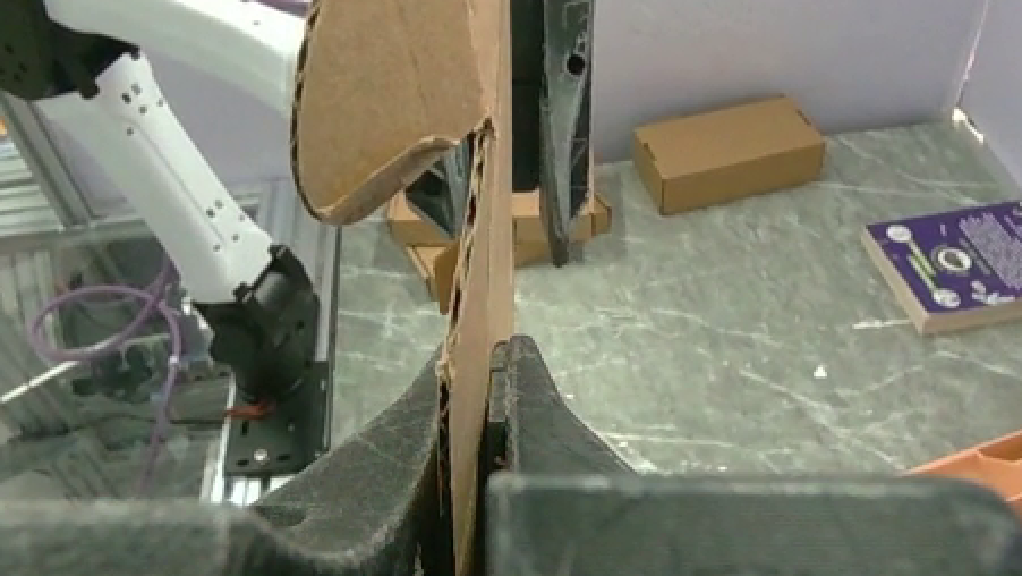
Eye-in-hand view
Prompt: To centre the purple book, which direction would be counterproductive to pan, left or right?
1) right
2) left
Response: 2

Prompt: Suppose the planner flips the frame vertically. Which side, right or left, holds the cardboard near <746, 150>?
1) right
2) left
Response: 1

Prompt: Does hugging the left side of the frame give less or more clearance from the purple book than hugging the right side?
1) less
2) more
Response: 2

